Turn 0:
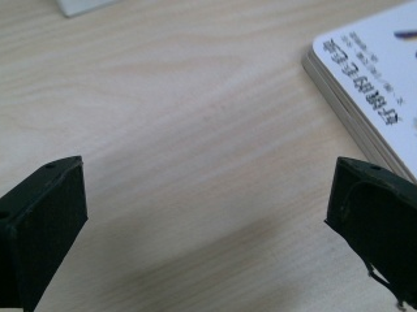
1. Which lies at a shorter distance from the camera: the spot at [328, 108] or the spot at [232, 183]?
the spot at [232, 183]
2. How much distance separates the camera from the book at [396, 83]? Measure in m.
approx. 0.142 m
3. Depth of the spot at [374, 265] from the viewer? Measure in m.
approx. 0.081 m
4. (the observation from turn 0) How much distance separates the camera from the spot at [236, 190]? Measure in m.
approx. 0.126 m
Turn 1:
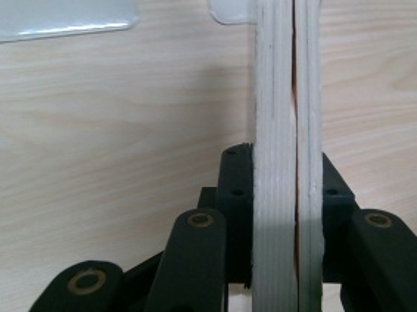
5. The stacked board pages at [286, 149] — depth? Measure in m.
approx. 0.067 m
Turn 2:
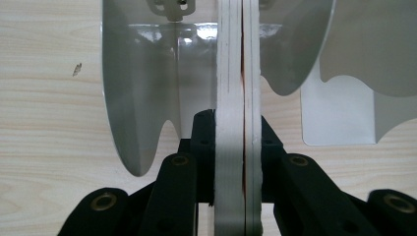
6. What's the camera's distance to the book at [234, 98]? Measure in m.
approx. 0.076 m
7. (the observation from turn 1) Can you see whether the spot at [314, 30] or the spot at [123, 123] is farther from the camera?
the spot at [123, 123]
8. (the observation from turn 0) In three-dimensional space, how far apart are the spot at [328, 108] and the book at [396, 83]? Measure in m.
approx. 0.031 m
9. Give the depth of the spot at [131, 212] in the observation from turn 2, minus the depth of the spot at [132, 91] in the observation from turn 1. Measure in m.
-0.137 m
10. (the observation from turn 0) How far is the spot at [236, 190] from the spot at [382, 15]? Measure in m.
approx. 0.126 m
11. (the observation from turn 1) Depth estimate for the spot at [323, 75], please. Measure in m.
approx. 0.235 m
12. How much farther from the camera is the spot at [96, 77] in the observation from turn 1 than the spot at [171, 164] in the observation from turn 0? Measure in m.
0.069 m
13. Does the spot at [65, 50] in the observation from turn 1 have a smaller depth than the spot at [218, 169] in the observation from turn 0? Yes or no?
no
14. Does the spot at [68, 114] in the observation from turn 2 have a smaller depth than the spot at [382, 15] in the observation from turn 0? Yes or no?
no
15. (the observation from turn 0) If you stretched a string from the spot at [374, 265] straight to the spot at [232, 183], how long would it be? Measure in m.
approx. 0.060 m
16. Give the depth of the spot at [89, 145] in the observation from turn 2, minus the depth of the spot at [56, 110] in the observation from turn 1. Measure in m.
0.031 m
